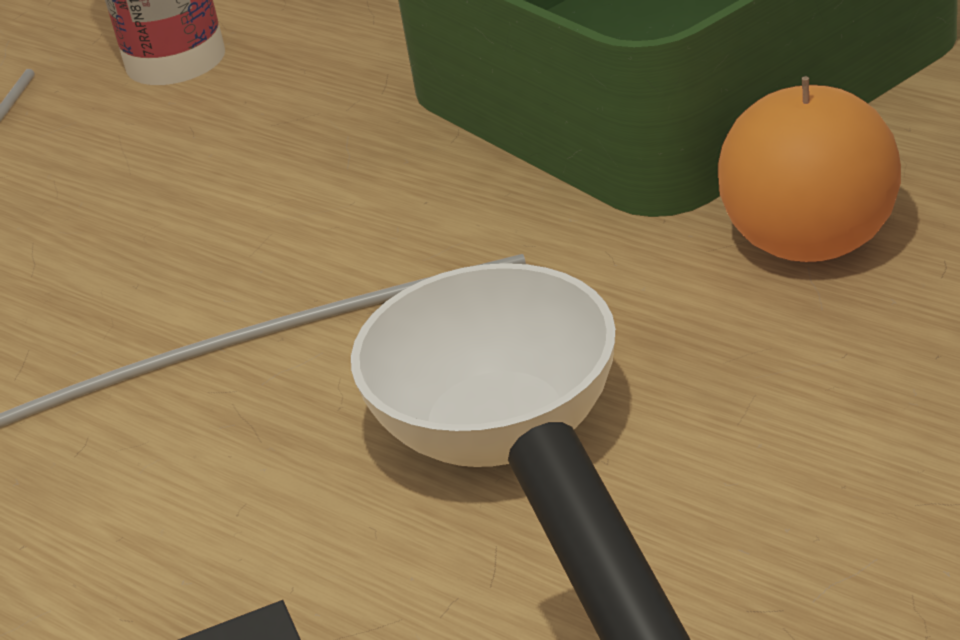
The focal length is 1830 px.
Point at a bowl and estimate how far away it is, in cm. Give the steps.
Pixel: (483, 359)
Edges: (377, 418), (602, 299)
Size in pixels = sqrt((602 - 377)**2 + (418 - 299)**2) = 255 px
Physical size ~ 9.2 cm
Distance from the camera = focal length * physical size / size in pixels = 1830 * 9.2 / 255 = 66.0 cm
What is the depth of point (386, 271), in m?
0.736
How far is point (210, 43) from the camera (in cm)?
88.8
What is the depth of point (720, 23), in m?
0.702
